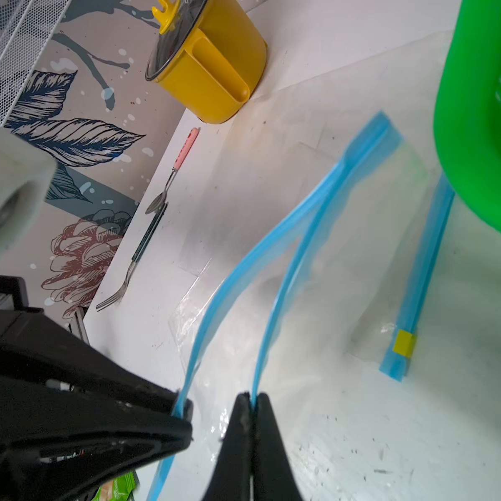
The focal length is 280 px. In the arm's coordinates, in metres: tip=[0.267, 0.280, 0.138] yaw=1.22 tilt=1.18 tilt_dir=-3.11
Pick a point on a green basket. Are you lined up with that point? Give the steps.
Green basket: at (497, 103)
Spot straight below the gripper: (390, 423)
Offset right in the image ≈ 0.101 m
Offset up in the image ≈ 0.104 m
Image right, in the arm's axes = (cos(yaw), sin(yaw)) = (cos(1.22), sin(1.22)) = (0.344, 0.939)
Image up, in the arm's axes = (-sin(yaw), cos(yaw)) = (-0.939, 0.344)
Move = offset right × image right + offset up × image up = 0.101 × (0.344, 0.939) + 0.104 × (-0.939, 0.344) = (-0.063, 0.131) m
Goal = tip + move = (0.267, 0.280) + (-0.063, 0.131) = (0.204, 0.411) m
Length of the move = √((-0.063)² + 0.131²) = 0.145 m
Lined up (within 0.02 m)? 0.145 ≥ 0.02, so no
